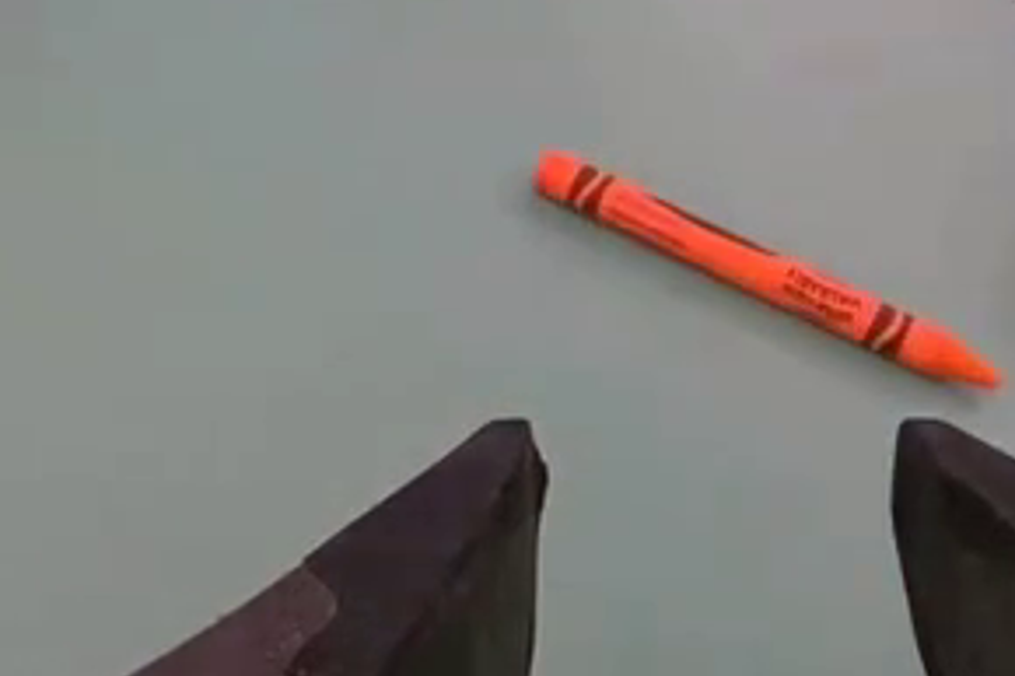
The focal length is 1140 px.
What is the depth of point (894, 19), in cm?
28.1
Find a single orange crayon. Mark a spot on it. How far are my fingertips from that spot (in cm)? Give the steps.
Where the fingertips would meet: pixel (717, 481), depth ≈ 11.0 cm
Single orange crayon: pixel (761, 274), depth ≈ 20.7 cm
Forward = object depth - fingertip depth = 20.7 - 11.0 = 9.7 cm
Right of the fingertips ≈ 1.7 cm
Down from the fingertips ≈ -2.1 cm
Total distance = sqrt(forward^2 + right^2 + down^2) = sqrt(9.7^2 + 1.7^2 + (-2.1)^2) = 10.1 cm
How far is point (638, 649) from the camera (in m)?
0.162
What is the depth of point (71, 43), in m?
0.229
